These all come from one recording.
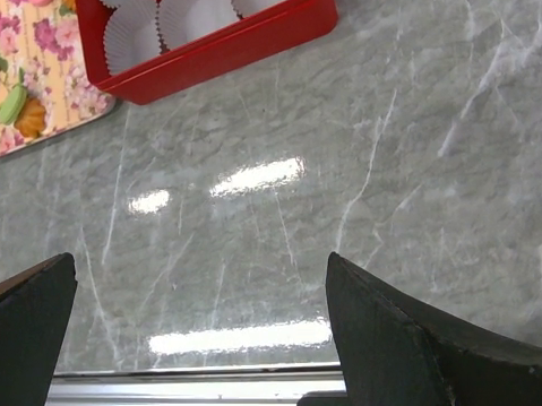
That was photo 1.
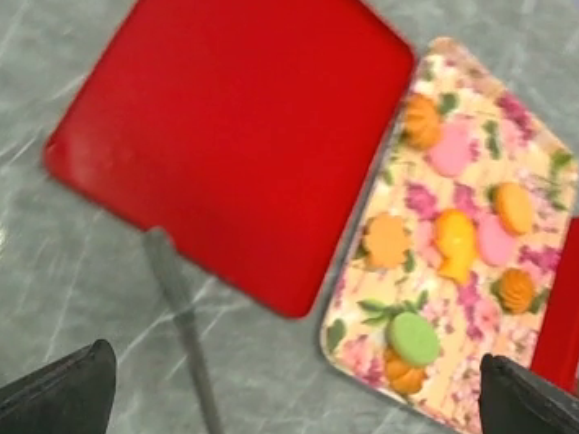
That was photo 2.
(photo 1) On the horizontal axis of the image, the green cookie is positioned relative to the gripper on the left.
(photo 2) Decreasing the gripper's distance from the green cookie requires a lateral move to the right.
